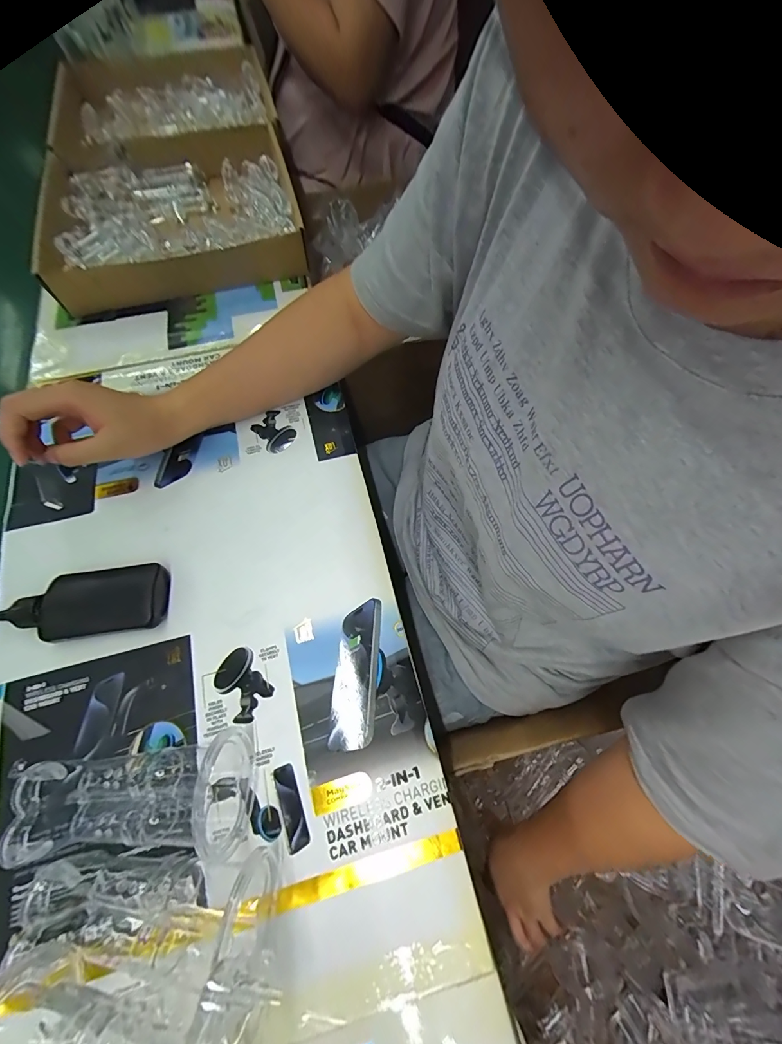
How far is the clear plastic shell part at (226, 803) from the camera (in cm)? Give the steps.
Edges: (231, 725), (216, 865)
Physical size ≈ 9.9 cm
Apparent size = √((231 − 216)² + (865 − 725)²) = 141 px
Focal length ≈ 390 px
Depth = focal length × physical size / apparent size = 390 × 9.9 / 141 = 27.4 cm
